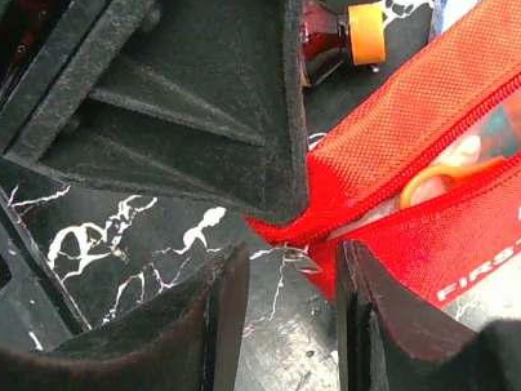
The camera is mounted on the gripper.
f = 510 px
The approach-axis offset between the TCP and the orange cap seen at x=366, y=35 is 13 cm.
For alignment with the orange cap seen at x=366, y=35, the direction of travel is right.
